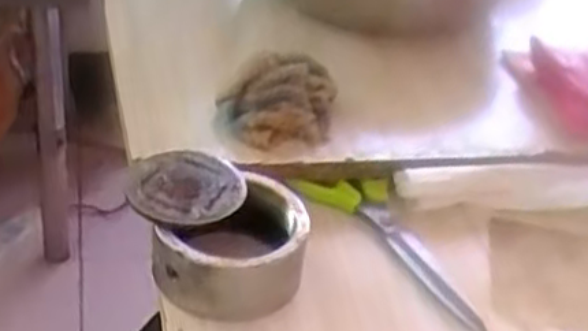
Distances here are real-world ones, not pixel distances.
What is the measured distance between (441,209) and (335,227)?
3.48 inches

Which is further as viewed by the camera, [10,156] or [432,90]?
[10,156]

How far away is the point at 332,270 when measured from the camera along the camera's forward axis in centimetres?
64.1

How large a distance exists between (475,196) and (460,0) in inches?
8.52

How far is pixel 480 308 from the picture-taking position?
63.3 centimetres

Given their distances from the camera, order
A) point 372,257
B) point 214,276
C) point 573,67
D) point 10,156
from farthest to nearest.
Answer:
point 10,156 → point 573,67 → point 372,257 → point 214,276

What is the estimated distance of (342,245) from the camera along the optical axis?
2.198 ft

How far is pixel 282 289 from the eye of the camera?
62.6 centimetres

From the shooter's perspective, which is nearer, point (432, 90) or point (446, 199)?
point (446, 199)

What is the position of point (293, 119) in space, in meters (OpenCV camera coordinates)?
(-0.001, -0.035, 0.699)

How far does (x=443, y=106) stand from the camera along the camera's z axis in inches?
36.64

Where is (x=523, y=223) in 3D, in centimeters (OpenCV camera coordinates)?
(18.1, 4.6, 71.5)

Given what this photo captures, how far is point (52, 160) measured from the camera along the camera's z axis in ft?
5.105

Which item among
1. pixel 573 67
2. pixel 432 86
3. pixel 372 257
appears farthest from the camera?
pixel 432 86

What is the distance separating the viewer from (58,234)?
159.8 cm

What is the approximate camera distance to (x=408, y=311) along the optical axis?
62.2 centimetres

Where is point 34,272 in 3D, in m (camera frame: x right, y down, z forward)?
(-0.471, 0.195, 1.621)

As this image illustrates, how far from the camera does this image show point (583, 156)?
74.9 centimetres

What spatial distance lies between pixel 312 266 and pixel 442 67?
0.337m

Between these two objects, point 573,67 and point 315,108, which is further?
point 573,67

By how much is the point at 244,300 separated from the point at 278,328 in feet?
0.110

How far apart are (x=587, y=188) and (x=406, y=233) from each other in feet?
0.533

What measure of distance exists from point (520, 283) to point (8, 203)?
115.5 centimetres
